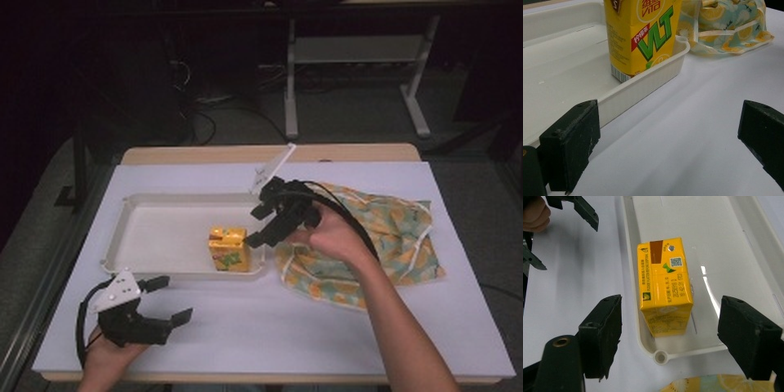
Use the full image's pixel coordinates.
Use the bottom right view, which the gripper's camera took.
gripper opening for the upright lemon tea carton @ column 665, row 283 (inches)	1.6
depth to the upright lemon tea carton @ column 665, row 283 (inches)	5.5
